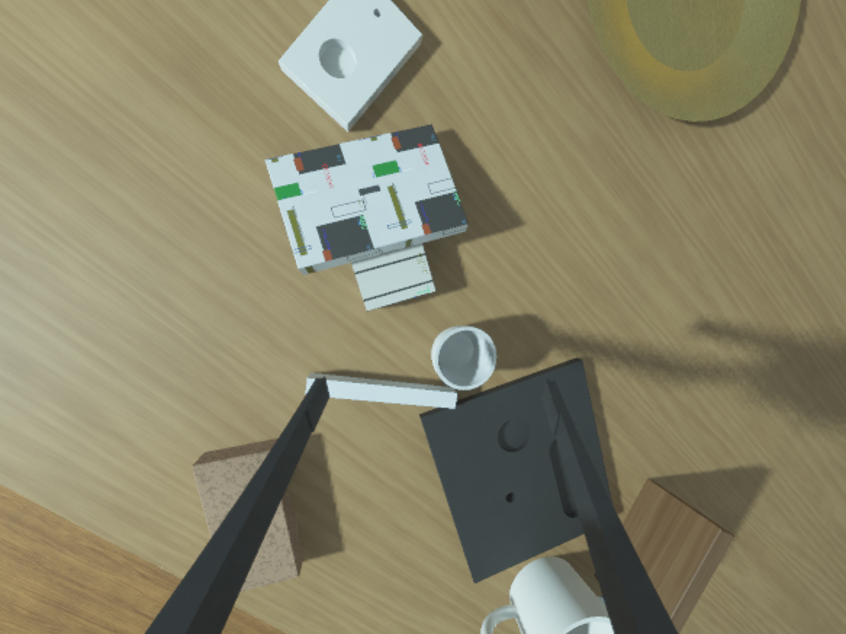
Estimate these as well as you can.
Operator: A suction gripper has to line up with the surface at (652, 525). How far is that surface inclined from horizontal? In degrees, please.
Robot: 90 degrees.
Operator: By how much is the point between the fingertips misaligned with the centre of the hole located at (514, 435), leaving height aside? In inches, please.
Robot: 4 in.
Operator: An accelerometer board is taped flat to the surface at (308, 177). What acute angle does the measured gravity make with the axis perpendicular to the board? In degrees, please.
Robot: 19 degrees.
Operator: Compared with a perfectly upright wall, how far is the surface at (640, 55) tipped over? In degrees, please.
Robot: 70 degrees.
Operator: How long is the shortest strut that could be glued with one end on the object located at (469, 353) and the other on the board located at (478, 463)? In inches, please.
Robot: 1 in.
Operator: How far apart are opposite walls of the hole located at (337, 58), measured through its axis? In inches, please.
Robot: 1 in.
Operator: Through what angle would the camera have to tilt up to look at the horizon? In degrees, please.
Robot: 80 degrees.
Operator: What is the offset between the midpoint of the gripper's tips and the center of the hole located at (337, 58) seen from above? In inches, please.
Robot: 8 in.
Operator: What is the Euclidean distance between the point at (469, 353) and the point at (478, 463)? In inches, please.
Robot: 4 in.
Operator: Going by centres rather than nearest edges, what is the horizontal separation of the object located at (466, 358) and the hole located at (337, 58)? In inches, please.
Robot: 8 in.
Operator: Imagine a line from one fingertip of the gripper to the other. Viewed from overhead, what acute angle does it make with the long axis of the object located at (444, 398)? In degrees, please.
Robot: 9 degrees.
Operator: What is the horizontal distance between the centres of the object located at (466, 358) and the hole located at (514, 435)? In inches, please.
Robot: 4 in.
